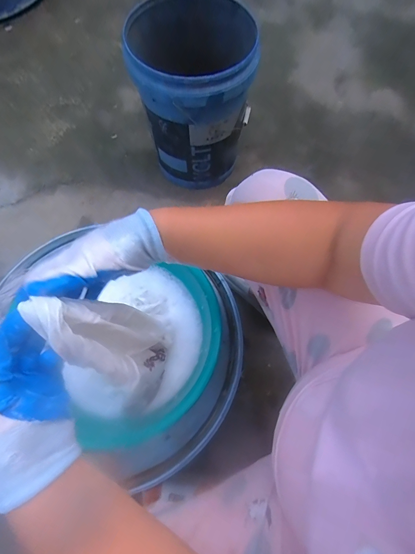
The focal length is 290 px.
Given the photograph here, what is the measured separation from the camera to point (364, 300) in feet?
1.033

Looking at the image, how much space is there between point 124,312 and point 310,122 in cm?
91.6

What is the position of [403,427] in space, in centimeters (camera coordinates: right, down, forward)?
(15.6, 12.0, 22.0)

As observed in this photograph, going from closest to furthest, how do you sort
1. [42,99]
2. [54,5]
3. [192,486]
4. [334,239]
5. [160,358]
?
[334,239]
[160,358]
[192,486]
[42,99]
[54,5]

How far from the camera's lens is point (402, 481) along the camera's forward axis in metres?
0.206

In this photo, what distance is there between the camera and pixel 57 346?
27.1 cm

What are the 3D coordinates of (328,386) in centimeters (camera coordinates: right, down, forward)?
(15.7, 14.3, 36.7)

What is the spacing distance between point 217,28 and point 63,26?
93.4cm

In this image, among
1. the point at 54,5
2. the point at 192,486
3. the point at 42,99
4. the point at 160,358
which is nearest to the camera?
the point at 160,358

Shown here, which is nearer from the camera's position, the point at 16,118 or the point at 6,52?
the point at 16,118

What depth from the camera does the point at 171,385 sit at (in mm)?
518

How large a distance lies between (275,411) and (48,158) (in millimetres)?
1114

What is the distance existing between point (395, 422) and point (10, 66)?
5.413ft

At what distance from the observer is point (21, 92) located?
1164 mm

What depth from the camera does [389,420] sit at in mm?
233

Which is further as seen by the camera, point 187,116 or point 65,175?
point 65,175

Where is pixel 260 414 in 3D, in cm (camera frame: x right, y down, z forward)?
(13.3, 34.7, 70.9)

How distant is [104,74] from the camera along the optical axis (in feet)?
3.898

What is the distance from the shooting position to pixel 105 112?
46.27 inches

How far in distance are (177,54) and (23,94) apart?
0.728 meters

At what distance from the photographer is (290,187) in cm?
37.4

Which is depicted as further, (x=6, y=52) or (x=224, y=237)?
(x=6, y=52)

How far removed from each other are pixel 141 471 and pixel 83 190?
0.849 m
